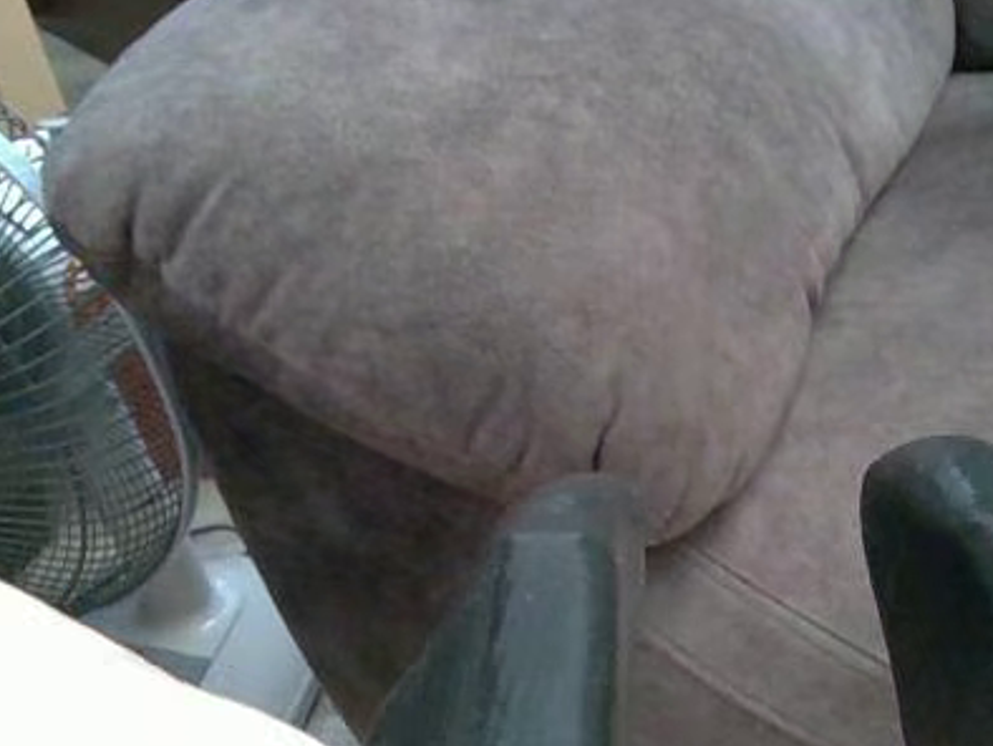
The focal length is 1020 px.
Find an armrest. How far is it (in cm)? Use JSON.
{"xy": [512, 205], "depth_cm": 30.7}
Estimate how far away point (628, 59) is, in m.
0.36
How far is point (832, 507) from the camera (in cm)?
37.8
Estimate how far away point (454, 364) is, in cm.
30.8
